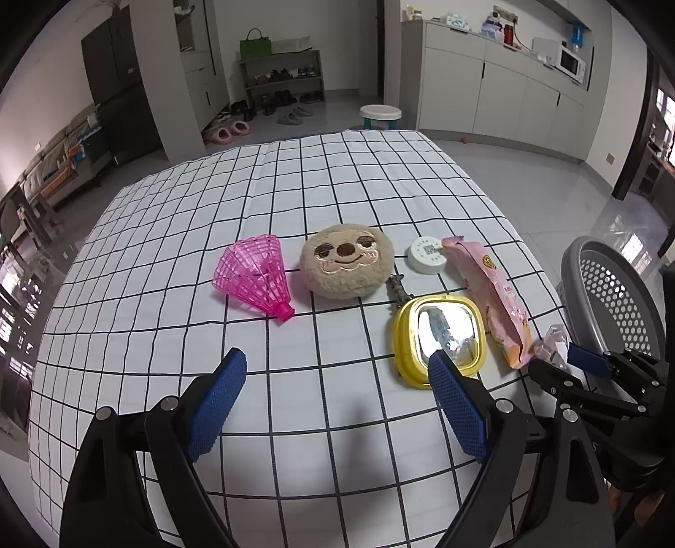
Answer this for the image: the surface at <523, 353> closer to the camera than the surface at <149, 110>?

Yes.

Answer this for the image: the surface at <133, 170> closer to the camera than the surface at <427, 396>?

No.

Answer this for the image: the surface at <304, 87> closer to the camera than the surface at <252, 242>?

No.

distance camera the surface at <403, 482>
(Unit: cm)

Approximately 12.6 centimeters.

